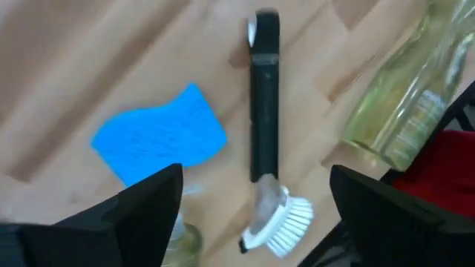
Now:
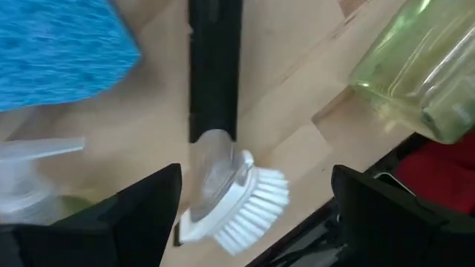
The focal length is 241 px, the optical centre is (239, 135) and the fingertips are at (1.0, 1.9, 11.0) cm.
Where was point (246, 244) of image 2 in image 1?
[289, 247]
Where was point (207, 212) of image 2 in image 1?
[262, 227]
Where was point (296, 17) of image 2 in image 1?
[304, 108]
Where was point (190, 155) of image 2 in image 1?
[249, 191]
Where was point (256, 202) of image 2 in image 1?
[292, 218]
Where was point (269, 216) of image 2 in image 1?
[302, 226]
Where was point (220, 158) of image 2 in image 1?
[268, 191]
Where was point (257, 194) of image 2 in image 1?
[293, 212]
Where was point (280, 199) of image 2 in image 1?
[308, 214]
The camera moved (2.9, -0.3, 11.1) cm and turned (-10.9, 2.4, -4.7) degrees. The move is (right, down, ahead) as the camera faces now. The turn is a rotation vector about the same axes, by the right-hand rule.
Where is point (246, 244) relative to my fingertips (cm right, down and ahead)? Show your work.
Match in image 1: (289, 247)
Lens distortion: small
Without the rotation = (289, 247) rotated by (10.9, -2.4, 4.7) degrees = (269, 198)
Parallax in y = 198 - 244 = -46 px
Pixels from centre = 198 - 135 = 63 px
Depth = (focal length * move down - pixels from centre * move ahead) / parallax = (241 * (-0.3) - 63 * 11.1) / (-46) = (-72.3 - 699.3) / (-46) = -771.6 / (-46) = 16.8 cm
Right of the camera = (x - centre x) * depth / focal length = (246 - 239) * 16.8 / 241 = 0.5 cm
Down from the camera = (y - centre y) * depth / focal length = (244 - 135) * 16.8 / 241 = 7.6 cm
From the fingertips = (right, down, depth) - fingertips = (0.5, 7.6, 16.8) - (1.0, 1.9, 11.0) = (-0.5, 5.7, 5.8) cm
Between the fingers? no
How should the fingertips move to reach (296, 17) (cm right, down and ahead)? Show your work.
Match in image 1: (304, 108)
Lens distortion: small
Without the rotation = (304, 108) rotated by (10.9, -2.4, 4.7) degrees = (299, 66)
Parallax in y = 66 - 17 = 49 px
Pixels from centre = 66 - 135 = -69 px
Depth = (focal length * move down - pixels from centre * move ahead) / parallax = (241 * (-0.3) - (-69) * 11.1) / 49 = (-72.3 - (-765.9)) / 49 = 693.6 / 49 = 14.2 cm
Right of the camera = (x - centre x) * depth / focal length = (296 - 239) * 14.2 / 241 = 3.4 cm
Down from the camera = (y - centre y) * depth / focal length = (17 - 135) * 14.2 / 241 = -7.0 cm
From the fingertips = (right, down, depth) - fingertips = (3.4, -7.0, 14.2) - (1.0, 1.9, 11.0) = (2.4, -8.9, 3.2) cm
Between the fingers? no
